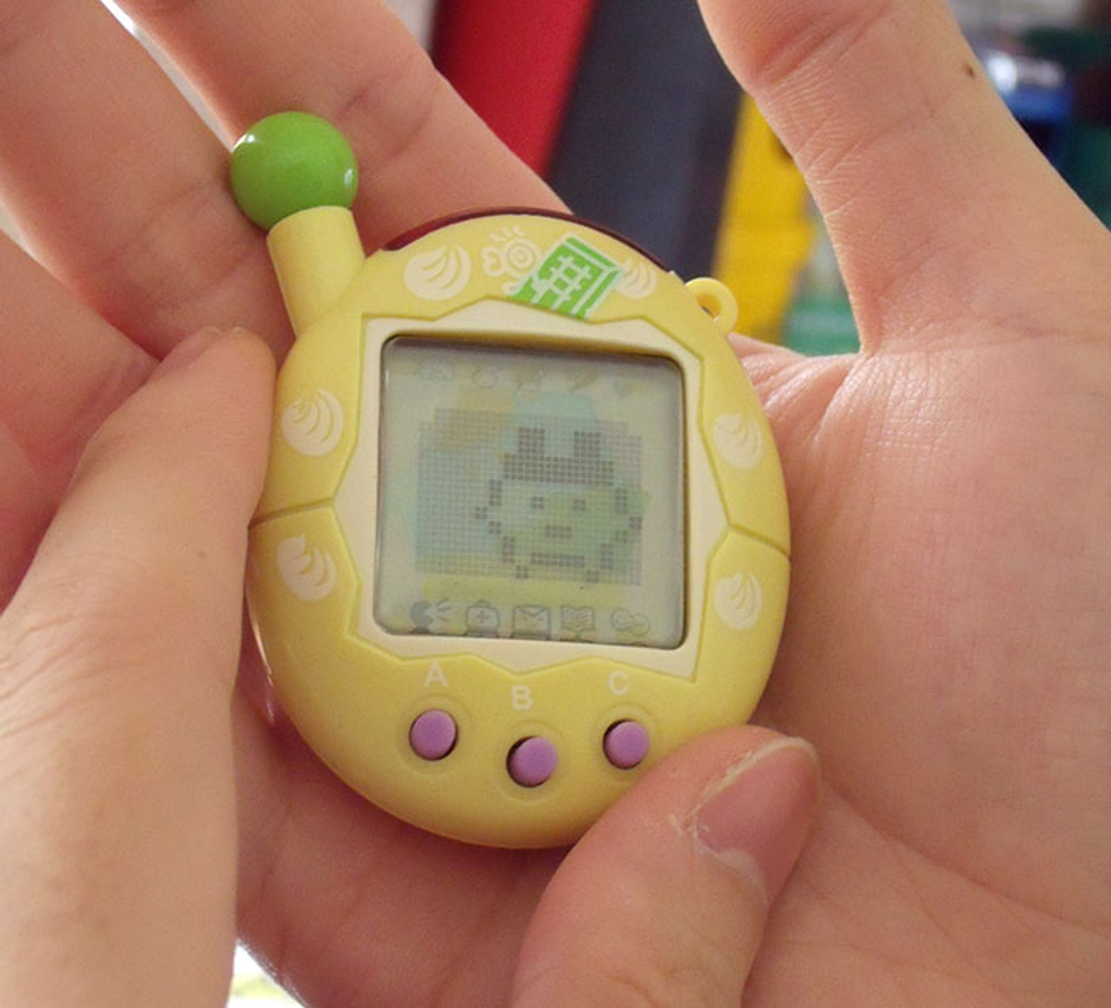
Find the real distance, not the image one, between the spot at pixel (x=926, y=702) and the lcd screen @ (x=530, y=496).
Measured point to point, the spot at pixel (x=926, y=702) and the lcd screen @ (x=530, y=496) are 3.6 centimeters apart.
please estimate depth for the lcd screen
The lcd screen lies at roughly 15.4 centimeters from the camera.
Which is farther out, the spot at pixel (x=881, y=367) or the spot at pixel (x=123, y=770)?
Given the spot at pixel (x=881, y=367) and the spot at pixel (x=123, y=770), the farther one from the lens is the spot at pixel (x=881, y=367).
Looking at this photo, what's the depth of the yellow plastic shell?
The yellow plastic shell appears at a camera distance of 14.8 centimeters.
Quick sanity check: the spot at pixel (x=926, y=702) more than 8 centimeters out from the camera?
yes
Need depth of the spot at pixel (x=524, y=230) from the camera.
The depth of the spot at pixel (x=524, y=230) is 15.9 centimeters.
